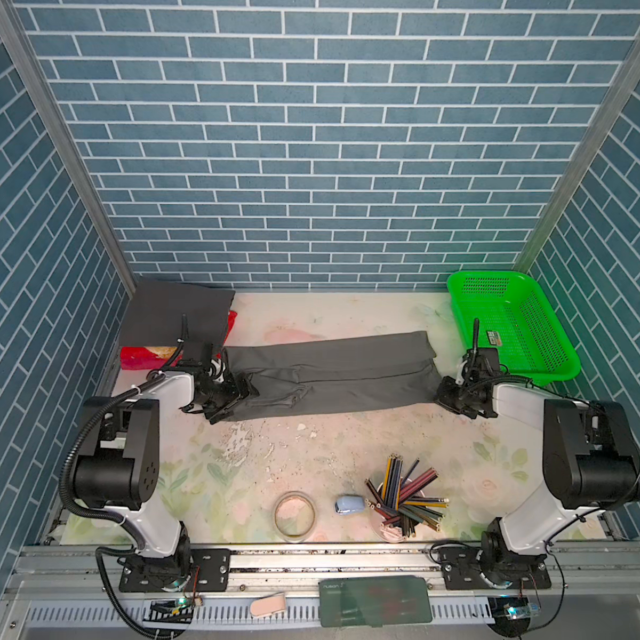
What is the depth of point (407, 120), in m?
0.88
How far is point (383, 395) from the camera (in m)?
0.99
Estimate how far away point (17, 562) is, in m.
0.77
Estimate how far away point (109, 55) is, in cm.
77.7
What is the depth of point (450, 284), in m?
1.13
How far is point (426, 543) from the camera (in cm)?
79.7
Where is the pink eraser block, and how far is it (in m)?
(277, 602), 0.704 m
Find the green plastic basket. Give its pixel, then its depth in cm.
(514, 320), 116.4 cm
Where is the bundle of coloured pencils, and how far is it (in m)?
(400, 502), 0.758 m
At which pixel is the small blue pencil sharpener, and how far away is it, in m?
(343, 505), 0.796 m
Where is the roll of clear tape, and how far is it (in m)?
(294, 512), 0.825 m
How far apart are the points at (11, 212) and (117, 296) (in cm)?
44.6
